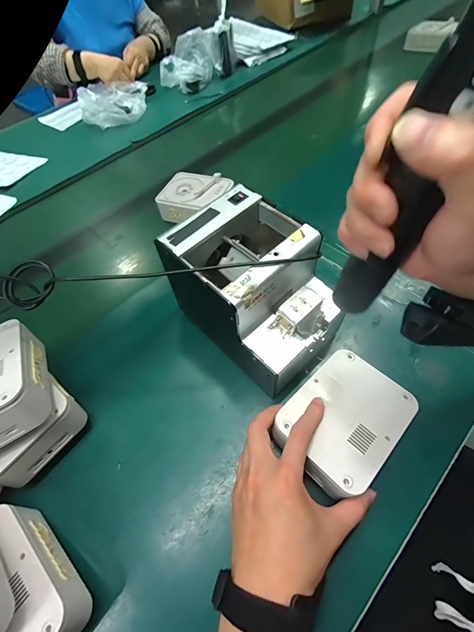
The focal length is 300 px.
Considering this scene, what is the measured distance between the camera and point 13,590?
0.784 feet

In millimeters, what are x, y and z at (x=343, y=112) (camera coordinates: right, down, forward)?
(321, -610, 911)

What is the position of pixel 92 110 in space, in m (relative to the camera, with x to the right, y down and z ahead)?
(-0.366, -0.519, 0.767)

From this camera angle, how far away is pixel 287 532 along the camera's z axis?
0.753ft

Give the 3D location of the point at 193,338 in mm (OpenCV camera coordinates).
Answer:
(-60, 31, 416)

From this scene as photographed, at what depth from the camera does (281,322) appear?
327 mm

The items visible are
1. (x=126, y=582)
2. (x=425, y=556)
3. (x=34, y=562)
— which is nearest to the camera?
(x=34, y=562)

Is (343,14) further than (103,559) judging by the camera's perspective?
Yes

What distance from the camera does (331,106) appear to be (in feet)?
2.897

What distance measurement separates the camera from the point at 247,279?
282mm

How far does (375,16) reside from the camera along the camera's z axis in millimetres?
1159

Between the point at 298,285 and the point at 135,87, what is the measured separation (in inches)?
34.64

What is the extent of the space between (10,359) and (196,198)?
0.378 metres

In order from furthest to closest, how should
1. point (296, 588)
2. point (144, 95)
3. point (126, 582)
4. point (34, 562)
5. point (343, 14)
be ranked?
point (343, 14)
point (144, 95)
point (126, 582)
point (34, 562)
point (296, 588)

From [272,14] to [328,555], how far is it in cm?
159.2

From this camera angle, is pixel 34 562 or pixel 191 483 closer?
pixel 34 562

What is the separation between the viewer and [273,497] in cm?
24.1

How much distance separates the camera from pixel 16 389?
0.269m

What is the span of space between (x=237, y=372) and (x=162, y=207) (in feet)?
1.138

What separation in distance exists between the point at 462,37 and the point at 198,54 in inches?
42.16

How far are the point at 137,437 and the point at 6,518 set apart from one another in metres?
0.131

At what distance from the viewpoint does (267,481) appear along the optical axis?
25.1cm

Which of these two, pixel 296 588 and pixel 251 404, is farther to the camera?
pixel 251 404
